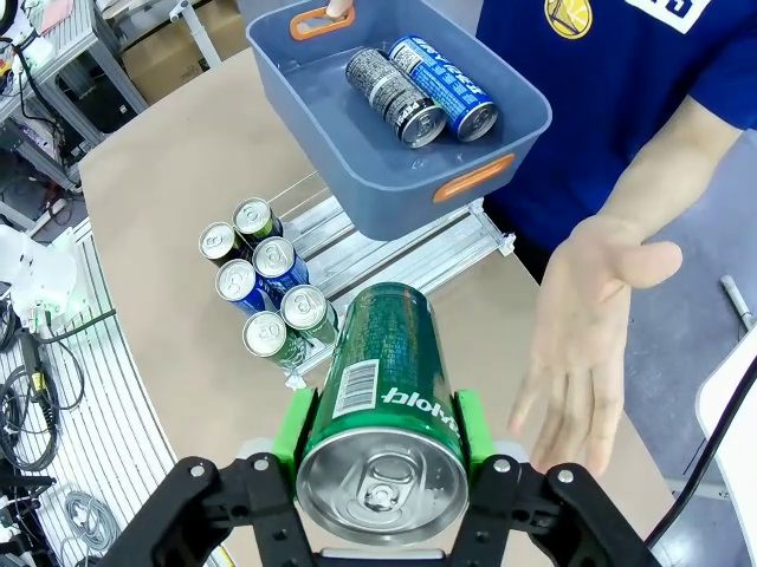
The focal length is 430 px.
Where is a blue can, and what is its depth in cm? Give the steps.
Location: (240, 286)
Edge pixels: (232, 302), (262, 277)
Size in pixels = sqrt((262 - 232)^2 + (302 - 277)^2) = 39 px
Actual size ≈ 4.6 cm
Distance = focal length * actual size / size in pixels = 430 * 4.6 / 39 = 50.7 cm
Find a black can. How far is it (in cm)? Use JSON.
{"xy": [416, 118], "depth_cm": 35.4}
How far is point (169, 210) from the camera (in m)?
0.688
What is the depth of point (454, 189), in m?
0.338
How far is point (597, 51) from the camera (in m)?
0.348
